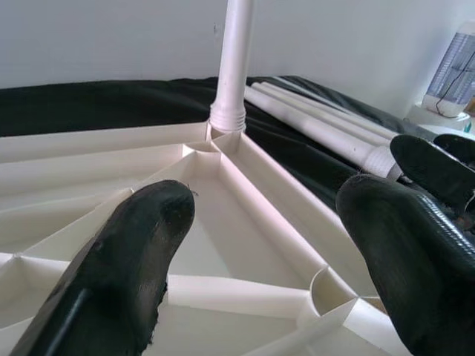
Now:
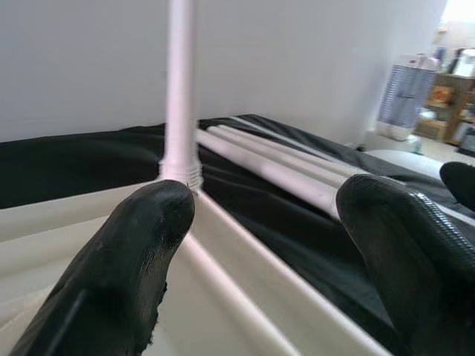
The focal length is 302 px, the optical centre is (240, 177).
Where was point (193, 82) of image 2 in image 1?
[247, 32]
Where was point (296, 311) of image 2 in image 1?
[321, 236]
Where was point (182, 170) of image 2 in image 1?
[230, 114]
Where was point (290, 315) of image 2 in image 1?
[315, 238]
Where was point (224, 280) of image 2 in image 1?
[261, 205]
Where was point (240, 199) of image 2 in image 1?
[279, 147]
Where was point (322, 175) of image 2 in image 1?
[359, 132]
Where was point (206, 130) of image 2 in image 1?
[251, 86]
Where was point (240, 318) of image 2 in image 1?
[272, 235]
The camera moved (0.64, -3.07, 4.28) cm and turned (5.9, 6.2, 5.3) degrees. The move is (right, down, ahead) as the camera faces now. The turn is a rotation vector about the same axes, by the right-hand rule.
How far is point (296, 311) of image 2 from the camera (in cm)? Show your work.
Match in image 1: (321, 236)
Lens distortion: small
With the camera's turn undone = (321, 236) rotated by (-5.9, -6.2, -5.3) degrees = (295, 261)
Disparity in y = 261 - 311 = -50 px
Pixels from centre = 261 - 177 = 84 px
Depth = (focal length · move down - pixels from centre · move ahead) / disparity = (302 · (-3.07) - 84 · 4.28) / (-50) = (-927.14 - 359.52) / (-50) = -1286.66 / (-50) = 25.7 cm
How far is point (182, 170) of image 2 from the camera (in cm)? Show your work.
Match in image 1: (230, 114)
Lens distortion: small
With the camera's turn undone = (230, 114) rotated by (-5.9, -6.2, -5.3) degrees = (193, 148)
Disparity in y = 148 - 170 = -22 px
Pixels from centre = 148 - 177 = -29 px
Depth = (focal length · move down - pixels from centre · move ahead) / disparity = (302 · (-3.07) - (-29) · 4.28) / (-22) = (-927.14 - (-124.12)) / (-22) = -803.02 / (-22) = 36.5 cm
